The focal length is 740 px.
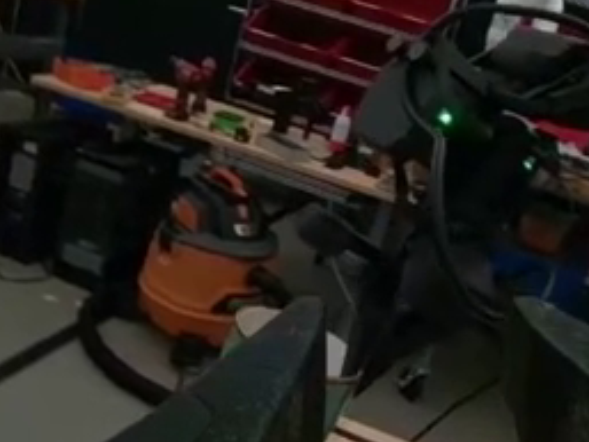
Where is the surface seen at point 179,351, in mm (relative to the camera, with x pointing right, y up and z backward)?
(-398, -460, -2680)

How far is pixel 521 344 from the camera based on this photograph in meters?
0.098

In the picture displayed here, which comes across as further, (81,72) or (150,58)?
(150,58)

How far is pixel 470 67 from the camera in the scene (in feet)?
1.450

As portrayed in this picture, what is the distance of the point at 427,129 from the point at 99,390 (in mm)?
2163

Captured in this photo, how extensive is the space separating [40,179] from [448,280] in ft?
8.886

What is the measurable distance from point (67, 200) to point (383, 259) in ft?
8.723

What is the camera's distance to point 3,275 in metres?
2.931

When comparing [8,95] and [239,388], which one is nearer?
[239,388]

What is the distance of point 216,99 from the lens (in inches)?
146.48

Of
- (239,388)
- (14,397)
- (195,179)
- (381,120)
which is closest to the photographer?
(239,388)

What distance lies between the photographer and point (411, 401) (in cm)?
277.3

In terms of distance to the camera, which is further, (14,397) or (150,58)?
(150,58)

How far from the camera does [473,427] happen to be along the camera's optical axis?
2707 millimetres

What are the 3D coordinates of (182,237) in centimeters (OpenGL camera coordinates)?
(-38.4, -5.4, -263.4)

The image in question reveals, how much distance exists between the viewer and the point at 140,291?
108.49 inches

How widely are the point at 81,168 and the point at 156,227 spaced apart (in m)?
0.365

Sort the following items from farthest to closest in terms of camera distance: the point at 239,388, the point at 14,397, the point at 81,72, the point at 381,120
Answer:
the point at 81,72, the point at 14,397, the point at 381,120, the point at 239,388

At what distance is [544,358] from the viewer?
87mm

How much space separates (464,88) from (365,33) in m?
3.909

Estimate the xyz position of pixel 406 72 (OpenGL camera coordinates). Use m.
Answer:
(0.069, 0.090, -0.445)

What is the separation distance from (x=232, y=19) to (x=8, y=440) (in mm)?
2833

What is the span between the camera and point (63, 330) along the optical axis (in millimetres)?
2667
